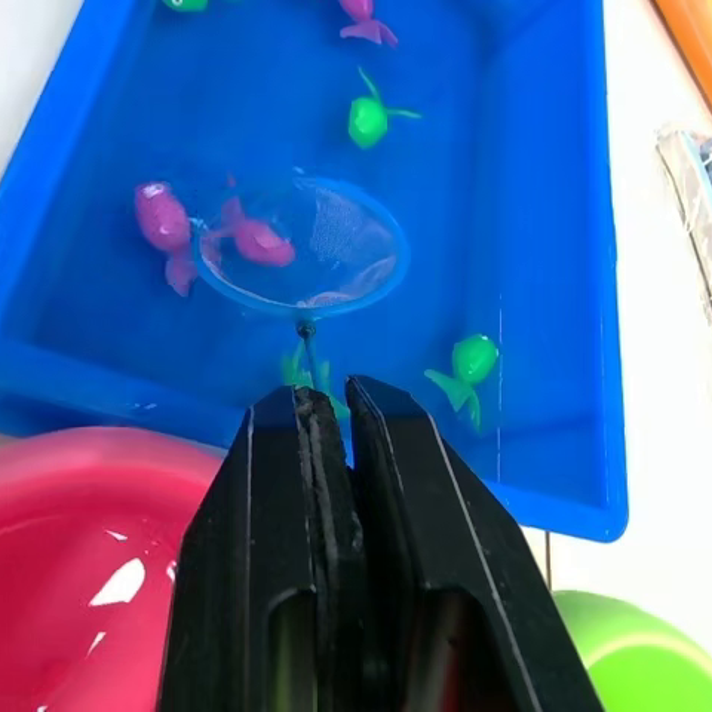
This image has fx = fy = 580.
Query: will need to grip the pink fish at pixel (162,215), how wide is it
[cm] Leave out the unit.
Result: 1.6
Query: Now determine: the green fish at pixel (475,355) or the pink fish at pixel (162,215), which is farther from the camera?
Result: green fish
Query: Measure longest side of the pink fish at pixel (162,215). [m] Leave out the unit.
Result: 0.025
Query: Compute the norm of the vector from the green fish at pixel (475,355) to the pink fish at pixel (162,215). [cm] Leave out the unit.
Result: 12.8
